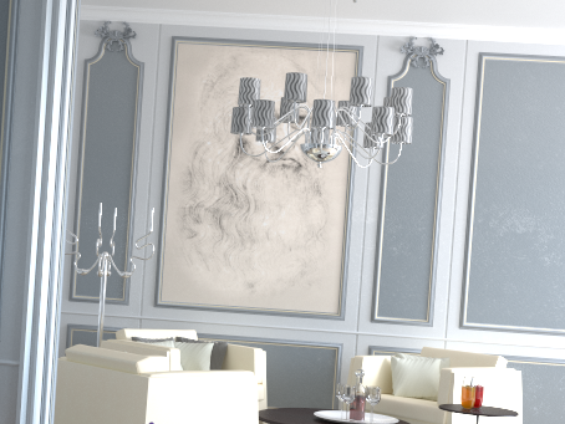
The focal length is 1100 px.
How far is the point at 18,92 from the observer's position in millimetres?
3864

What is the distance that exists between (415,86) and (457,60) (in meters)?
0.33

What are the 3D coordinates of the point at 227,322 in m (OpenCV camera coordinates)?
(-0.38, 0.75, 7.44)

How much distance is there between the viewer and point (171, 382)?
4893mm

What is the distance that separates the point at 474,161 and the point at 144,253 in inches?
90.3

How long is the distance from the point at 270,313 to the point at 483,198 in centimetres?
161

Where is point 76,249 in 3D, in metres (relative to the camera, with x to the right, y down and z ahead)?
(-1.41, 0.25, 7.47)

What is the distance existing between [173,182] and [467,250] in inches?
79.6

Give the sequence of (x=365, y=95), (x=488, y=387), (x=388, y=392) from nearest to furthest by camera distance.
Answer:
(x=365, y=95), (x=488, y=387), (x=388, y=392)

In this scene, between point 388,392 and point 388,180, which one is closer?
point 388,392

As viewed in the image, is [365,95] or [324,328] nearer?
[365,95]

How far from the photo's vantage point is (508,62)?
296 inches

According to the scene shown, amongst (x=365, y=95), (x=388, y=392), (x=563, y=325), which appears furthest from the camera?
(x=563, y=325)

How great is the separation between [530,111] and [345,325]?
6.15ft

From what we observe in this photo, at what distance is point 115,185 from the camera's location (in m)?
7.50

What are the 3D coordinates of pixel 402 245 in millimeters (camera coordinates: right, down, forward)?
(801, 229, 7462)

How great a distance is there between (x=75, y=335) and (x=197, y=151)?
151 cm

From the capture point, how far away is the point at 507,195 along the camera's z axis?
7470 millimetres

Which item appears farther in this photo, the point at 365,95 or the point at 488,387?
the point at 488,387

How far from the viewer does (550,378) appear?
7.40 m

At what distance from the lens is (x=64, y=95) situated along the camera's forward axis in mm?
3956

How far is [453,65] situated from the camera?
752 centimetres

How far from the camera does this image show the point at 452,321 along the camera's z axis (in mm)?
7429
